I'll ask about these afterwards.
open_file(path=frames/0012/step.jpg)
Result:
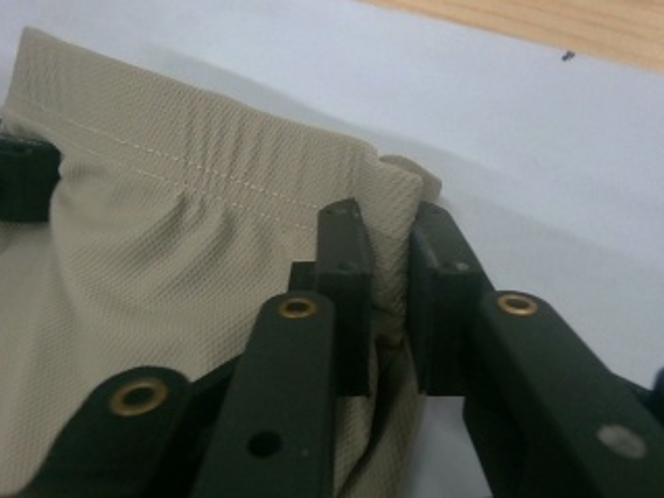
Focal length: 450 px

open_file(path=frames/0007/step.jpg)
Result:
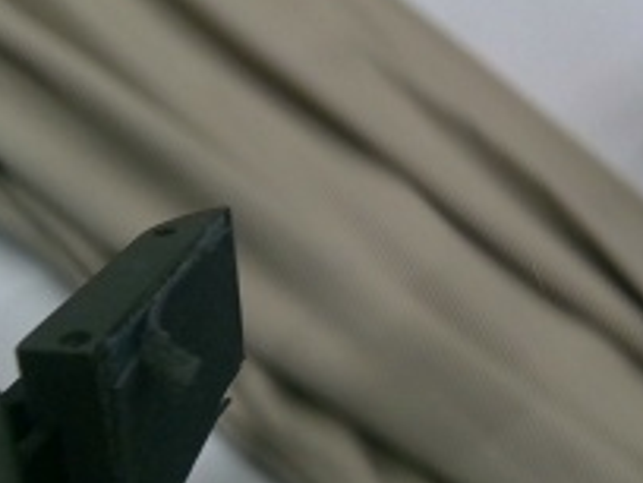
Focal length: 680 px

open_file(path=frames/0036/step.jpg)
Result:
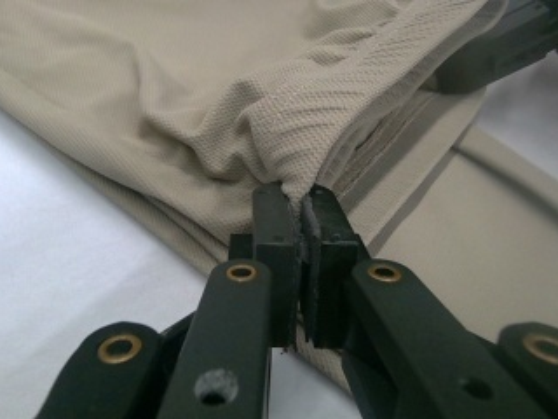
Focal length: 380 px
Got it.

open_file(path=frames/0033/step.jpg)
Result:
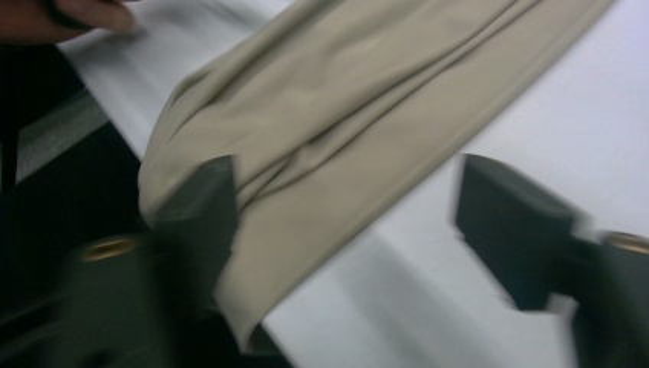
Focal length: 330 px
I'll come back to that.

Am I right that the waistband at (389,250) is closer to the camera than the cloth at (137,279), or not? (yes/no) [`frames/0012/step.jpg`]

yes

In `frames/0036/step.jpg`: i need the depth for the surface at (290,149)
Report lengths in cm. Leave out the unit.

10.1

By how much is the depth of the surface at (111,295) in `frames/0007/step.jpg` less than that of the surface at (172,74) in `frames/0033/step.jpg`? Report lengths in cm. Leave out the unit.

14.5

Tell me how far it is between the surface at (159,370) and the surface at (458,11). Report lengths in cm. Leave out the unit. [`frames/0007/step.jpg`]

23.0

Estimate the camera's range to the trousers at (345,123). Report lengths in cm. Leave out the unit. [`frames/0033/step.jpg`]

17.7

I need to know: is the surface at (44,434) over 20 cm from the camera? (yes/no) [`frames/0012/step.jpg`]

no

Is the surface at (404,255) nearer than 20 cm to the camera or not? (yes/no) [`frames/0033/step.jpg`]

yes

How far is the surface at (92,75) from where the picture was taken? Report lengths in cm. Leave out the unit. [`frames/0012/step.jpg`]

13.4

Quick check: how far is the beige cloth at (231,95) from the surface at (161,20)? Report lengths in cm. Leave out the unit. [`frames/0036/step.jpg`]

11.6

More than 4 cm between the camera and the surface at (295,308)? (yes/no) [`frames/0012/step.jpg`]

yes

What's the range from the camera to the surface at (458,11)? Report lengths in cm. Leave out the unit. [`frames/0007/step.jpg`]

26.8

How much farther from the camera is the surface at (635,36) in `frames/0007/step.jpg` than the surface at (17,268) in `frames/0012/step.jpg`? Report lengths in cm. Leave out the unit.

16.6

